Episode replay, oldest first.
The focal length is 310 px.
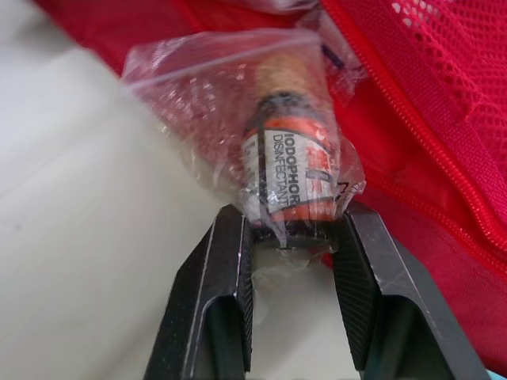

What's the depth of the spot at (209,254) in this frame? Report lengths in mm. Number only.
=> 67
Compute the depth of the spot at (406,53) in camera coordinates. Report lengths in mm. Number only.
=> 91
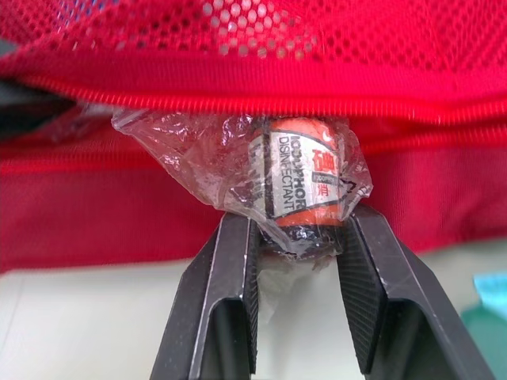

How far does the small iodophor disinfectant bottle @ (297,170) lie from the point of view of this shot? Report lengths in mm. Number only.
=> 72
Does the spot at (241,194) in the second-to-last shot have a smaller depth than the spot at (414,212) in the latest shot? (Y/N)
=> Y.
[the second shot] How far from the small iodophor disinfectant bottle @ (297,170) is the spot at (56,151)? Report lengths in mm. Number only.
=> 85
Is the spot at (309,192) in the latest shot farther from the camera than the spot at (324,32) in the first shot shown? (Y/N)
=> N.
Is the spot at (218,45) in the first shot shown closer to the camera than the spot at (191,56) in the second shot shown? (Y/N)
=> N.
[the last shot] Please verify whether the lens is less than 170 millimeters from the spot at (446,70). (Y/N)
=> Y.
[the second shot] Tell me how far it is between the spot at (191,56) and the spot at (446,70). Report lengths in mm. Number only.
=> 77
